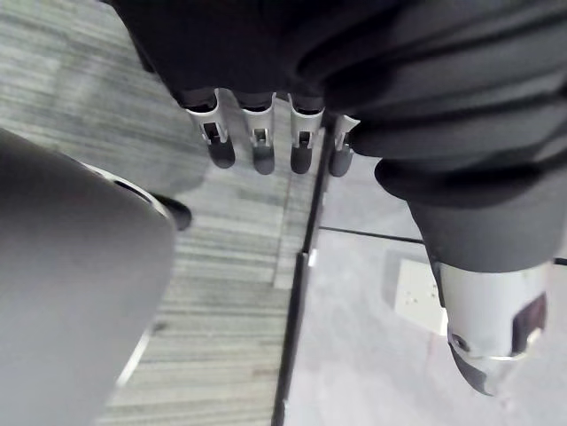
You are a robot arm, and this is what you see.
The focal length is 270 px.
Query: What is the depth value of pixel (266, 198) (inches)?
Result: Maybe 25.1in.
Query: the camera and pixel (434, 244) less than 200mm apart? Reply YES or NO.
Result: YES.
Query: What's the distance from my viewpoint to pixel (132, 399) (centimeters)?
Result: It's roughly 54.4cm from the lens.
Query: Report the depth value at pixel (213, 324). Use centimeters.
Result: It's about 60.2cm away.
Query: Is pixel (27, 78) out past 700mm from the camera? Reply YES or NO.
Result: NO.
